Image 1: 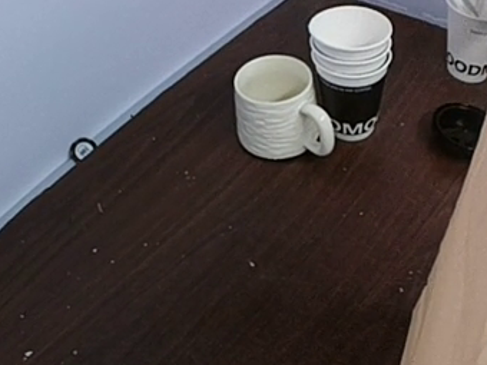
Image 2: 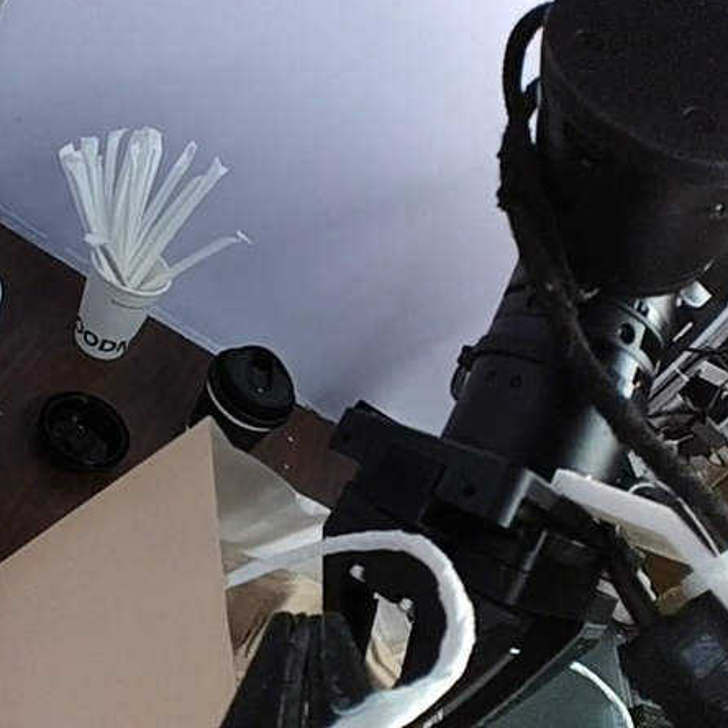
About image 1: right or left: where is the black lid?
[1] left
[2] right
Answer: [2]
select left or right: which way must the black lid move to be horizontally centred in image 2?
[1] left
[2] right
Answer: [2]
